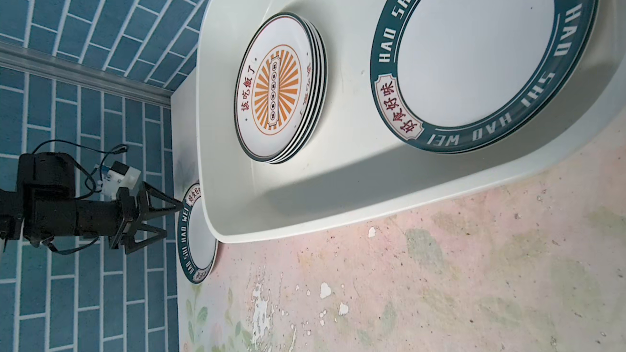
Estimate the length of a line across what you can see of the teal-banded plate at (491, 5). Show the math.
Real size ~ 17.7 cm
Edges: (374, 33), (589, 33)
Apparent size = 589 - 374 = 215 px
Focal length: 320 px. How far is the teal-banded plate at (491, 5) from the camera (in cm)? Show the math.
Distance from the camera = focal length * real size / apparent size = 320 * 17.7 / 215 = 26.3 cm
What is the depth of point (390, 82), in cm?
31.5
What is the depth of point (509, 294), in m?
0.258
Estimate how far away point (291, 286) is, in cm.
44.4
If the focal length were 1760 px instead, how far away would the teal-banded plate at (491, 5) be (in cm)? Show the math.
Distance from the camera = focal length * real size / apparent size = 1760 * 17.7 / 215 = 144.9 cm
